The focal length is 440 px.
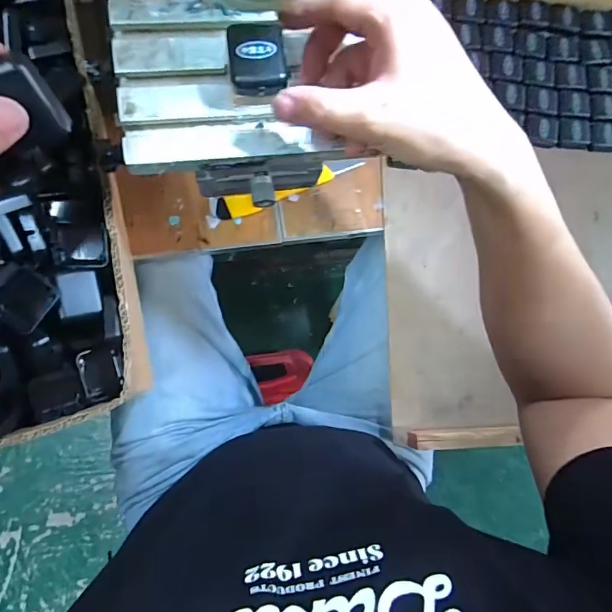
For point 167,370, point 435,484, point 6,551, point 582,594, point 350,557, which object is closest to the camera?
point 582,594

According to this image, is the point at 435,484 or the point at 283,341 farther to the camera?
the point at 283,341

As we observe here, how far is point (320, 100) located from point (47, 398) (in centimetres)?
32.4

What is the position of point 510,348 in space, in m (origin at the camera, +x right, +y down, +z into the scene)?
(0.171, 0.036, 0.369)

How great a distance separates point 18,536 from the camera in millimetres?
1061

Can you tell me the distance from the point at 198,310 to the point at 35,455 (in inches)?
32.09

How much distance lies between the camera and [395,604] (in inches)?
9.06

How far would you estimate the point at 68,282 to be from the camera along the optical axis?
369mm

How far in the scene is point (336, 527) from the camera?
0.294m

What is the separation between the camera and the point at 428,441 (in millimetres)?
497

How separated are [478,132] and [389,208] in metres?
0.294

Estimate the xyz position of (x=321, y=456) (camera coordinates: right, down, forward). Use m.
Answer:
(0.014, 0.133, 0.390)

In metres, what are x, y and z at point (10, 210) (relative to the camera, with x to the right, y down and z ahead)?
(-0.241, -0.078, 0.359)

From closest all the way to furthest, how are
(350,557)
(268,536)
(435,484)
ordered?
1. (350,557)
2. (268,536)
3. (435,484)

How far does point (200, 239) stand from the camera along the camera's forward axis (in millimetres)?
522

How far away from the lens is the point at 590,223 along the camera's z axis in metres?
0.593

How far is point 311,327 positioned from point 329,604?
0.958 metres

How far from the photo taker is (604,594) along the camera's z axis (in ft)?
0.731

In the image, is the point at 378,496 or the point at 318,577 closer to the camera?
the point at 318,577

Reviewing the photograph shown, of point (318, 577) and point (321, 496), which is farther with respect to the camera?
point (321, 496)

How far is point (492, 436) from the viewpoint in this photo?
0.499m

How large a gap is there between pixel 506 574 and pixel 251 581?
0.145 metres

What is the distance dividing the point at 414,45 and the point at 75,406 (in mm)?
384
